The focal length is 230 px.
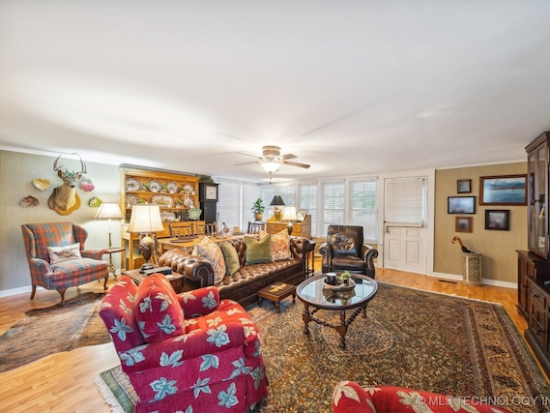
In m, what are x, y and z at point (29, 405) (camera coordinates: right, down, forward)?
(-1.69, 1.38, 1.66)

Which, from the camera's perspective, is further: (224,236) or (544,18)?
(224,236)

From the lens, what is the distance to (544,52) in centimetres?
119

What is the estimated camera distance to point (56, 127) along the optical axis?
2596 mm

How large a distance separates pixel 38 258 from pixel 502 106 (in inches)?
226

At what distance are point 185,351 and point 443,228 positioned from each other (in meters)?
5.02

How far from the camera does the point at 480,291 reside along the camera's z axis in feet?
12.0

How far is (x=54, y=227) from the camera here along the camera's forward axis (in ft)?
12.4

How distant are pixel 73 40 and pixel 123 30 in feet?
1.04

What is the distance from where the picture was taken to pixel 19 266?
12.4ft

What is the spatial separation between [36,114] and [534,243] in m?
5.52

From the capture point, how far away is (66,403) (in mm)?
1661

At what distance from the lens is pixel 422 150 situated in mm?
3241

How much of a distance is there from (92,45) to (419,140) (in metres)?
3.19

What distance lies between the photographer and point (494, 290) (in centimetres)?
368

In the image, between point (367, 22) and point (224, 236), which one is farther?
point (224, 236)

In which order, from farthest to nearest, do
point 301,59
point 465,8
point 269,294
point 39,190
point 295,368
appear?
point 39,190 > point 269,294 > point 295,368 > point 301,59 > point 465,8

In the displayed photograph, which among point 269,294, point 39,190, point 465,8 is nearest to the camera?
point 465,8

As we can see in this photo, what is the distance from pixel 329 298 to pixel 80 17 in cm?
267

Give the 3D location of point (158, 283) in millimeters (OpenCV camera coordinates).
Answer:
(-837, 559, 1693)

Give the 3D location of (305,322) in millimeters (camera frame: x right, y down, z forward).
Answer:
(335, 1220, 2393)

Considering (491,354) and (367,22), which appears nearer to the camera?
(367,22)

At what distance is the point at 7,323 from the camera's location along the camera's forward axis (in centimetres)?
279
